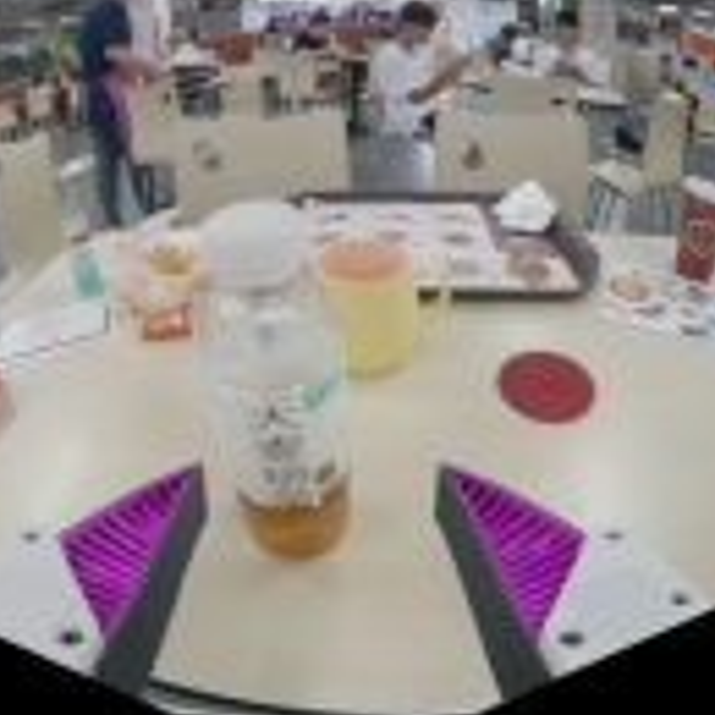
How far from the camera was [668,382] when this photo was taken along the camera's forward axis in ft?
1.270

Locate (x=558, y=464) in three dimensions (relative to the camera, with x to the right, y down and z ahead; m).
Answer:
(0.149, 0.083, 0.331)

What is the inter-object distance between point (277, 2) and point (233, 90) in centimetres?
516.8

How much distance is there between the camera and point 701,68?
416.2 centimetres

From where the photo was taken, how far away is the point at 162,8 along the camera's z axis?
4890 mm

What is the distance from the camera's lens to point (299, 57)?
11.569ft

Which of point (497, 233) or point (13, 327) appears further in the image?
point (497, 233)

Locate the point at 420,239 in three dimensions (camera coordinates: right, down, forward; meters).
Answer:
(0.083, -0.151, 0.604)

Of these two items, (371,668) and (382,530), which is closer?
(371,668)

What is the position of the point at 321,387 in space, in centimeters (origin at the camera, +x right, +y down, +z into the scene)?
(-1.5, 1.3, 20.1)

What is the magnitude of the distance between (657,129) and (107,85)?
250.8 centimetres

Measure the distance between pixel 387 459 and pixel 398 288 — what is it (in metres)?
0.133

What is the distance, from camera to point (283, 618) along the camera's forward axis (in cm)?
24.7

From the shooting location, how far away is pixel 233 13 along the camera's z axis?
6.266 m

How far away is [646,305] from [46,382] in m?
0.660

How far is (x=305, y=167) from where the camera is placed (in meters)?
0.866

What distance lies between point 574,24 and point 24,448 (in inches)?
134.35

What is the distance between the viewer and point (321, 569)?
27.4cm

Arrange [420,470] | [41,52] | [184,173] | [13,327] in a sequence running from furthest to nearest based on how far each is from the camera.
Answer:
[41,52]
[184,173]
[13,327]
[420,470]

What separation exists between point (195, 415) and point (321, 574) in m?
0.177

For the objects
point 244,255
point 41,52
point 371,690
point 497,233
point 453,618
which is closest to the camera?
point 244,255

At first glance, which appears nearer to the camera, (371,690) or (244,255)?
(244,255)

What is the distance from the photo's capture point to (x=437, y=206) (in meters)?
0.693
